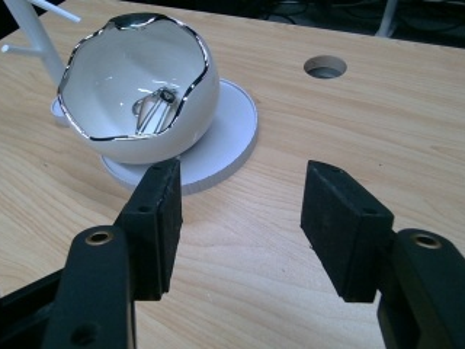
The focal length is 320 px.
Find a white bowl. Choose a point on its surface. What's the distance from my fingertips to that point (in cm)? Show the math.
Where the fingertips would meet: at (242, 192), depth ~ 11.2 cm
White bowl: at (140, 86), depth ~ 32.7 cm
Ahead = object depth - fingertip depth = 32.7 - 11.2 = 21.5 cm
Right of the fingertips ~ -8.9 cm
Down from the fingertips ~ -9.7 cm
Distance = sqrt(ahead**2 + right**2 + down**2) = sqrt(21.5**2 + (-8.9)**2 + (-9.7)**2) = 25.2 cm
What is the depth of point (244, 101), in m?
0.339
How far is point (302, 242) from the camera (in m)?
0.244
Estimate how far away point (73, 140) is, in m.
0.359
